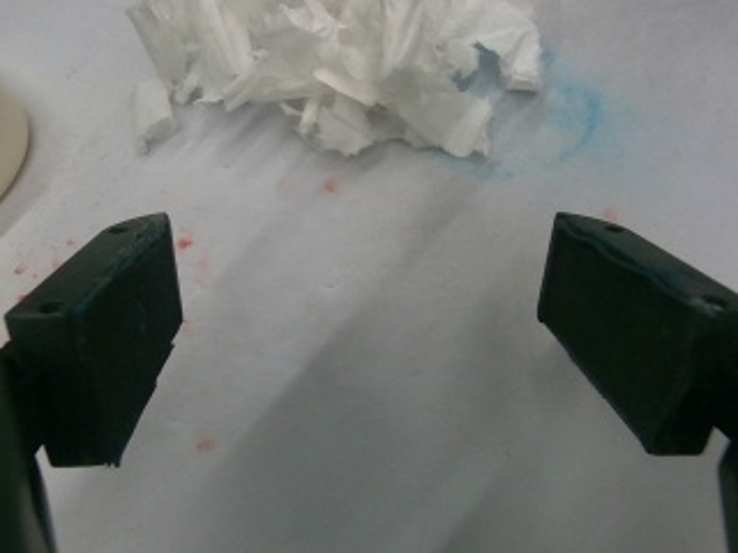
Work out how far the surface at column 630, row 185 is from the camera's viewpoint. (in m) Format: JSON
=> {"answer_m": 0.123}
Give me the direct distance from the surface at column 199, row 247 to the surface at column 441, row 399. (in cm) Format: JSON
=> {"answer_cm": 7.9}
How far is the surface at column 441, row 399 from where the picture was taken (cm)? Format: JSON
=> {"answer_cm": 11.1}
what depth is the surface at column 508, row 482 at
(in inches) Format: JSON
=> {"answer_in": 4.0}
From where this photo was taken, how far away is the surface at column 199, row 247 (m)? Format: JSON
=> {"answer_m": 0.141}
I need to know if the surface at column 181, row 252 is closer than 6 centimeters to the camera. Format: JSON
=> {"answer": false}
